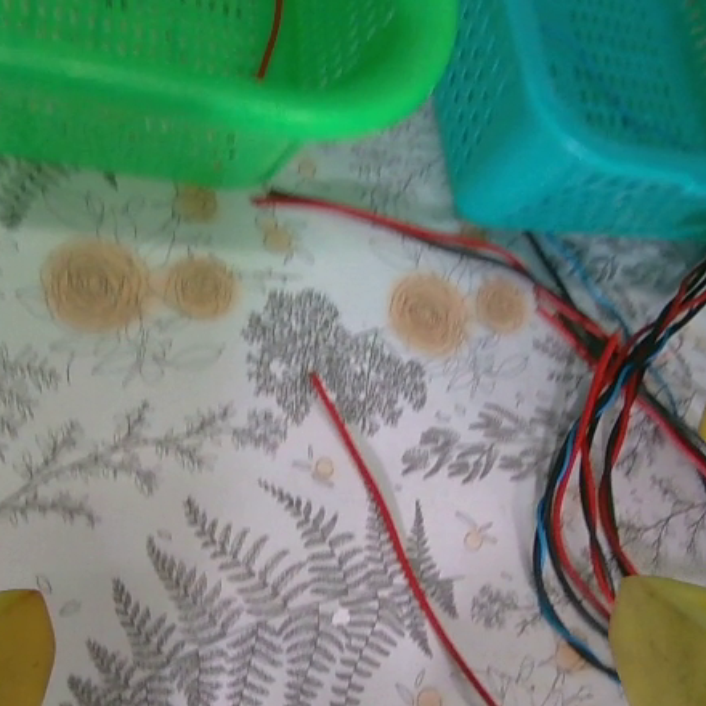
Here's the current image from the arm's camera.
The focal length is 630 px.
Q: The blue basket at (657,119) is on the left or the right of the end effector?
a) left b) right
A: b
Q: gripper pushed 16cm where it points... still short of the green basket at (140,87)?
a) No b) Yes
A: a
Q: Compute the depth of the blue basket at (657,119) in camera coordinates.
a) 131.7cm b) 243.6cm c) 38.5cm d) 71.2cm
A: c
Q: Give the up/down error between the gripper's forward axis and the green basket at (140,87), measured in the wrist camera view.
a) up by 7.1cm b) down by 7.1cm
A: a
Q: Up or down from the gripper's aim in the wrist cam: how far to the blue basket at (657,119)?
a) down by 5.3cm b) up by 5.3cm
A: b
Q: What left-right shift would put the TCP in line with the green basket at (140,87)?
a) left by 5.0cm b) right by 5.0cm
A: a
